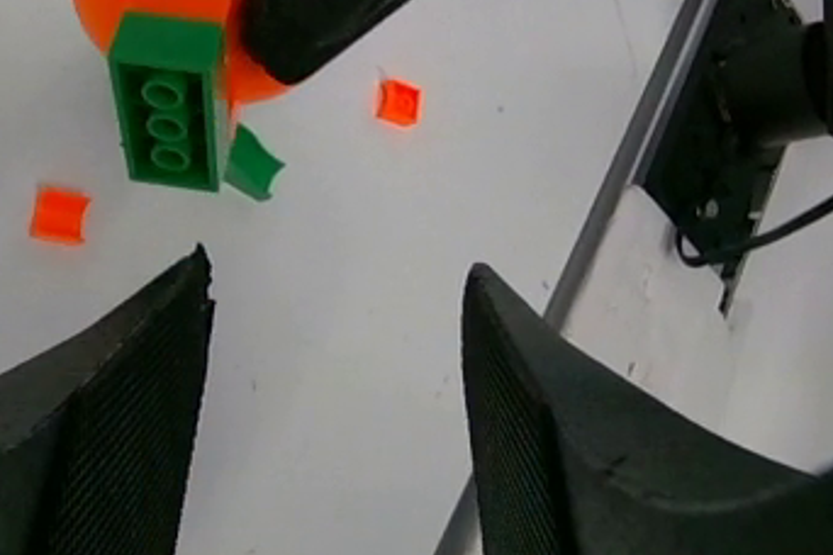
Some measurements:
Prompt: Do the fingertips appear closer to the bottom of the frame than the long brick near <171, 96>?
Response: Yes.

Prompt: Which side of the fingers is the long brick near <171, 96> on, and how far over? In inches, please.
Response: Lining my fingers up with the long brick near <171, 96> takes a sideways move of 1.0 inches left.

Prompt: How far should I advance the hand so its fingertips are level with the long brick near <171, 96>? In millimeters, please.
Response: The along-axis distance from the fingertips to the long brick near <171, 96> works out to 20 millimeters.

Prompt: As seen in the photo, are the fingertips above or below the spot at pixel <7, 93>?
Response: In the photo, the fingertips are below the spot at pixel <7, 93>.

